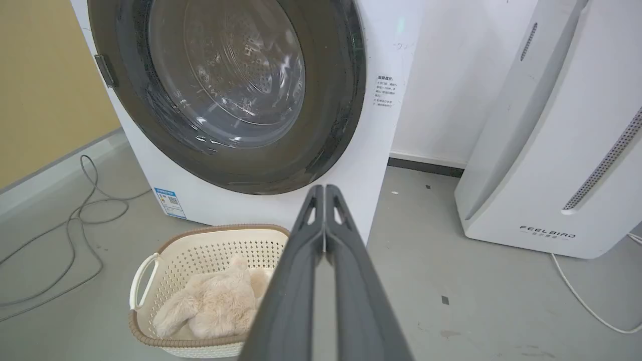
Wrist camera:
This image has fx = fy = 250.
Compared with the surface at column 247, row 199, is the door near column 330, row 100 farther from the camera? no
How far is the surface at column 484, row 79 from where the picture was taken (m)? I'd say 0.761 m.
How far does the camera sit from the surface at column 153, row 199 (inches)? Its depth is about 33.4 in.
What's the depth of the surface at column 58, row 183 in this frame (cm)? Close to 90.4 cm.
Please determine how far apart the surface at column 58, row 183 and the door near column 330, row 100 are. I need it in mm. 1149 mm or so.
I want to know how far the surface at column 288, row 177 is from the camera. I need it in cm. Maybe 47.6 cm.
